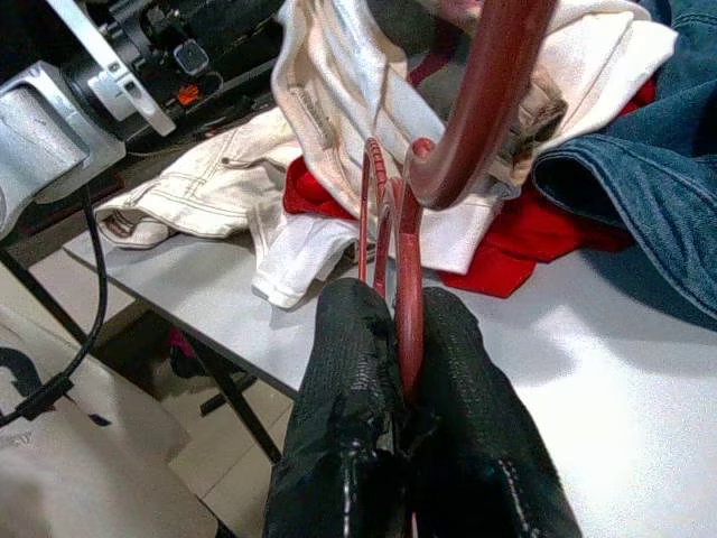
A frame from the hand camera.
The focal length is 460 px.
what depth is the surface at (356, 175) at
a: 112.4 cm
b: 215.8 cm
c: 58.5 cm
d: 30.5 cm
d
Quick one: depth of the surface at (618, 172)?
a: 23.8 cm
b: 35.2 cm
a
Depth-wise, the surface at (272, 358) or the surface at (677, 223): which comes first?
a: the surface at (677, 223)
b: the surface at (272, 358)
a
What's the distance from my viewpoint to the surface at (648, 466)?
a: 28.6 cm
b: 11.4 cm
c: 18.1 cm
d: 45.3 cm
c
